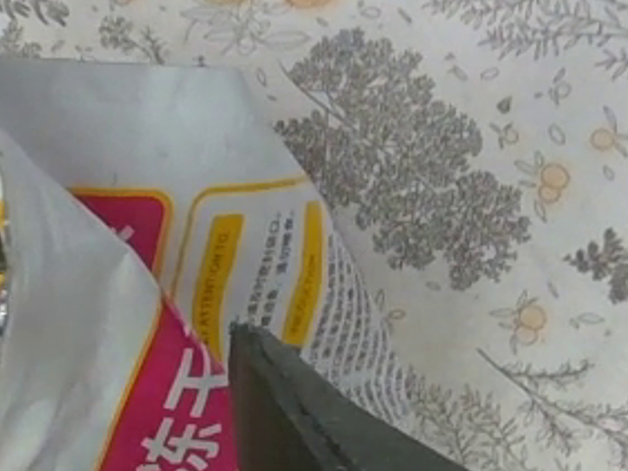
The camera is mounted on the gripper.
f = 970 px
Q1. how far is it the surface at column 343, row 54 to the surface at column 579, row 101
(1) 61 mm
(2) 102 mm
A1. (2) 102 mm

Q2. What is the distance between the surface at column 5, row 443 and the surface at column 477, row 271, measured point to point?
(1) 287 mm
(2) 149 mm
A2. (1) 287 mm

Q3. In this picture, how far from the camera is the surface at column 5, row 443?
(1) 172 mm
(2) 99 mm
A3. (1) 172 mm

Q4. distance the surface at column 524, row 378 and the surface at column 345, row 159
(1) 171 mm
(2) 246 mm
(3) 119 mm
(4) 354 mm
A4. (3) 119 mm

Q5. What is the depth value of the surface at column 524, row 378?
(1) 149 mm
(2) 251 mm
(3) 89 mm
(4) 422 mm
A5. (4) 422 mm

